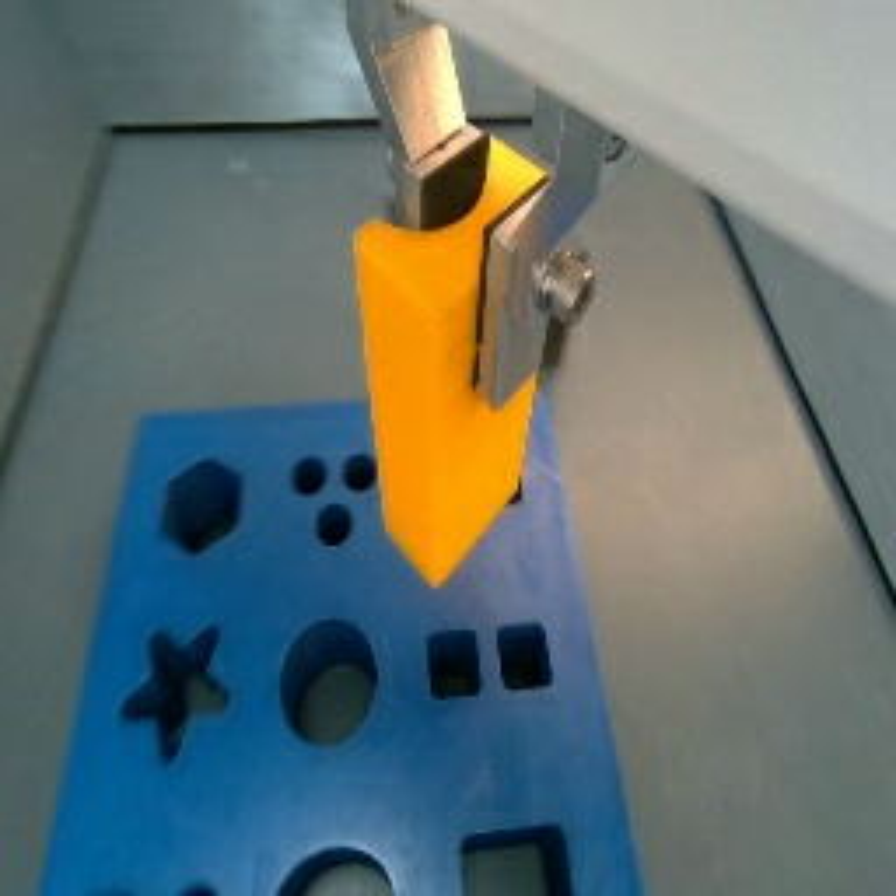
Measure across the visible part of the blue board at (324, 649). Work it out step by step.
Physical size ~ 22.7 cm
Edges: (92, 649), (593, 649)
Size in the image = 593 - 92 = 501 px
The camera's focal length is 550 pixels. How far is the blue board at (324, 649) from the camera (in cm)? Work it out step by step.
Distance from the camera = focal length * physical size / size in the image = 550 * 22.7 / 501 = 24.9 cm
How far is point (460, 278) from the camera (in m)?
0.129
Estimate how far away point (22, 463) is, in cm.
34.1
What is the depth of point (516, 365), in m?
0.143
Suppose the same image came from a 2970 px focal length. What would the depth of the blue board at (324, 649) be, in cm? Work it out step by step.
Distance from the camera = focal length * physical size / size in the image = 2970 * 22.7 / 501 = 134.6 cm
